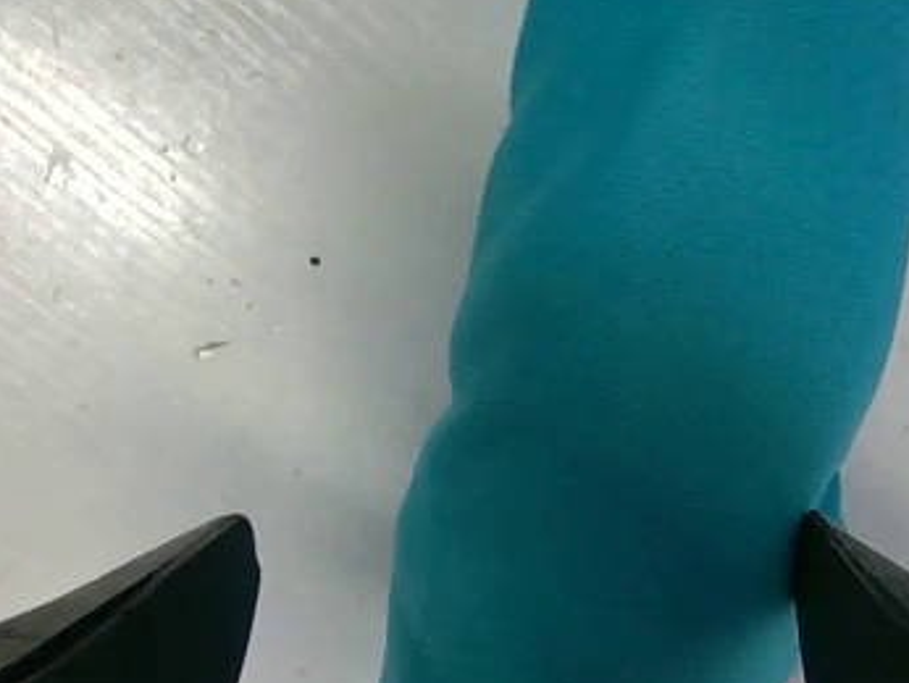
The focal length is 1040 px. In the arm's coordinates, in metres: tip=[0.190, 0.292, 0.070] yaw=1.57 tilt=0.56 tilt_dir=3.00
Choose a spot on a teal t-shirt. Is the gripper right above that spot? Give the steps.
Teal t-shirt: at (708, 269)
Going straight down, the gripper lands at: (520, 548)
Gap right in the image: about 0.025 m
Gap up in the image: about 0.041 m
Image right, in the arm's axes = (cos(yaw), sin(yaw)) = (cos(1.57), sin(1.57)) = (0.001, 1.000)
Image up, in the arm's axes = (-sin(yaw), cos(yaw)) = (-1.000, 0.001)
Move = gap right * image right + gap up * image up = 0.025 * (0.001, 1.000) + 0.041 * (-1.000, 0.001) = (-0.041, 0.025) m
Goal = tip + move = (0.190, 0.292) + (-0.041, 0.025) = (0.149, 0.317) m
Distance to move = sqrt((-0.041)^2 + 0.025^2) = 0.048 m
Lined up (within 0.02 m)? 0.048 >= 0.02, so no
